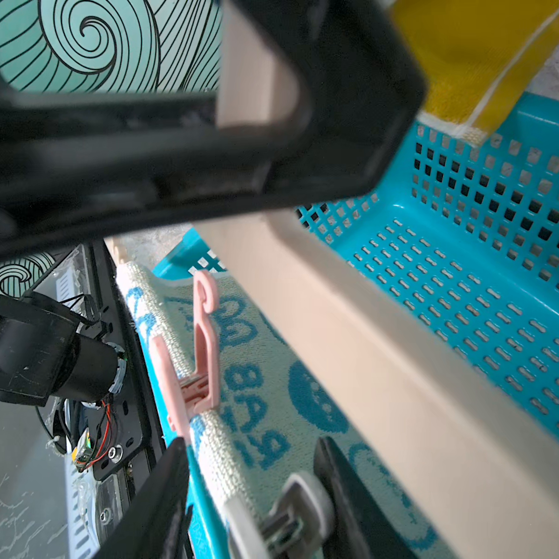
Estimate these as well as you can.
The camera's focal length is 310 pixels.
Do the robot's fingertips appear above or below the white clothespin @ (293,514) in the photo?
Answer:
Above
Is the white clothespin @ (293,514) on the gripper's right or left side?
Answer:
Right
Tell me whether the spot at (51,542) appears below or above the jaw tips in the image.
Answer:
Below
